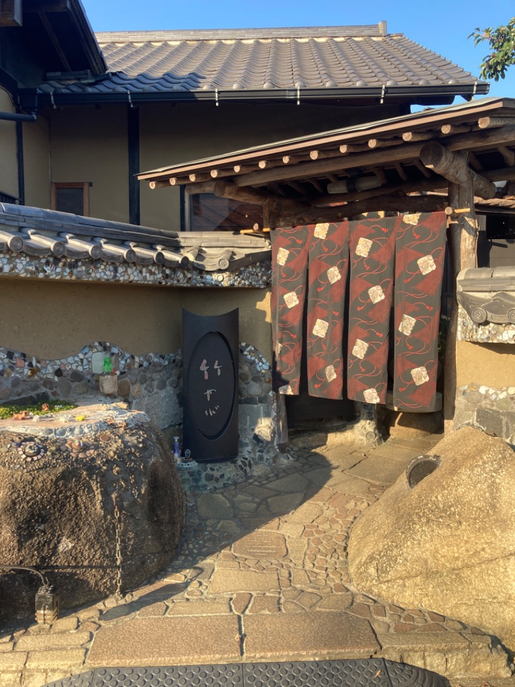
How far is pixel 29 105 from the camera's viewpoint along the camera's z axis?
26.5 feet

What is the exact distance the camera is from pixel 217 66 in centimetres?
971

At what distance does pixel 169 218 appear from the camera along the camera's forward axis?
877 centimetres

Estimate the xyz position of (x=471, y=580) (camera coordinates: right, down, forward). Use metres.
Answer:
(1.60, 1.77, 4.05)

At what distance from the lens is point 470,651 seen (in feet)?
12.2

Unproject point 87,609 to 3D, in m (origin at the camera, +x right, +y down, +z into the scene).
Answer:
(-1.31, 2.05, 4.16)

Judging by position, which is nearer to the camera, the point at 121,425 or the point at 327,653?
the point at 327,653

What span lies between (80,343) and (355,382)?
120 inches

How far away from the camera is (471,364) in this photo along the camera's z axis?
5.48 m

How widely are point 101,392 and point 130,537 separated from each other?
1978 mm

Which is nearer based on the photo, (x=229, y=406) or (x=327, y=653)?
(x=327, y=653)

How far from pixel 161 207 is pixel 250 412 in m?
3.80

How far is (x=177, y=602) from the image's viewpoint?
14.1ft

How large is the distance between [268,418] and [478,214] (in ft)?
16.4

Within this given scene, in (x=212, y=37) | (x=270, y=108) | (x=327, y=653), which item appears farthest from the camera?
(x=212, y=37)

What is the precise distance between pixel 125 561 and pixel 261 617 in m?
1.17

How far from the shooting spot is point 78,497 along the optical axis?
416cm

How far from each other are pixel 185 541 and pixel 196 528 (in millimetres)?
279

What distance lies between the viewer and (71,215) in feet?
18.1

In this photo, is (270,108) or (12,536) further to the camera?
(270,108)

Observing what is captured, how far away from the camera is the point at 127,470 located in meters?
4.47

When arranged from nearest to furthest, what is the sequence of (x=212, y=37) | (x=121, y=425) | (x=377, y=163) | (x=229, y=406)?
(x=121, y=425), (x=377, y=163), (x=229, y=406), (x=212, y=37)

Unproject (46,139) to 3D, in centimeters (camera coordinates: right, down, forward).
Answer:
(-345, -333, 885)
